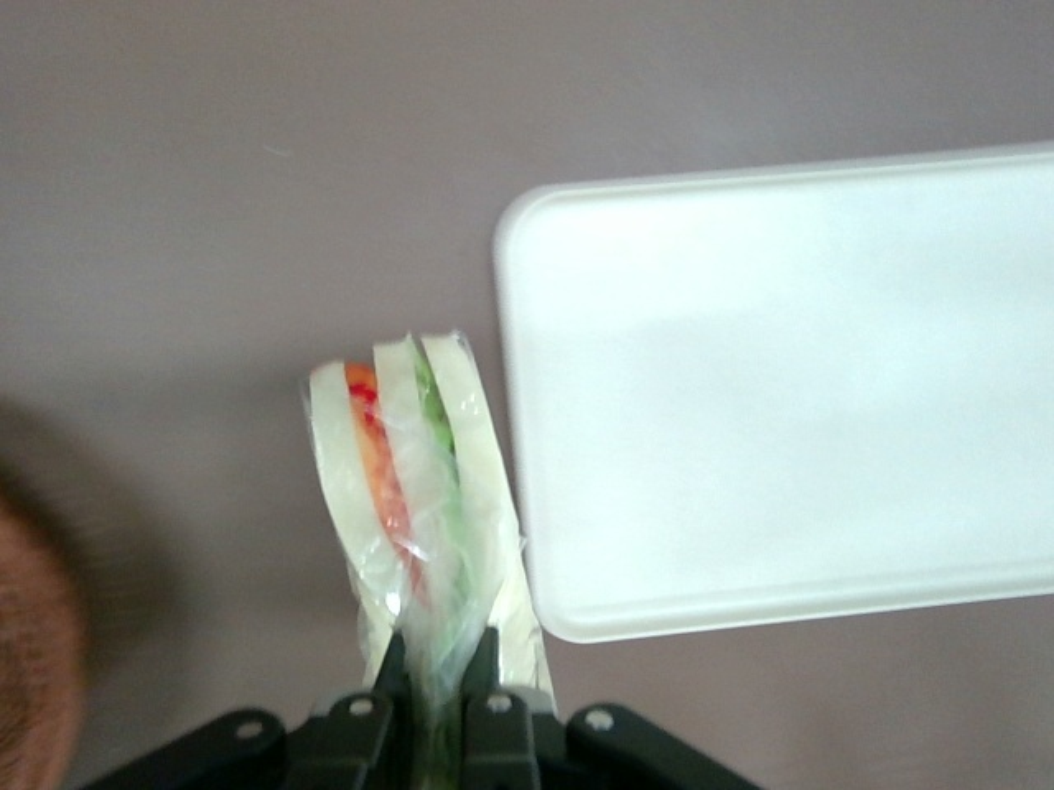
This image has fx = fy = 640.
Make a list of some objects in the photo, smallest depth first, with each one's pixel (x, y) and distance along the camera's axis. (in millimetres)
brown wicker basket: [43, 621]; 326 mm
white plastic tray: [740, 399]; 376 mm

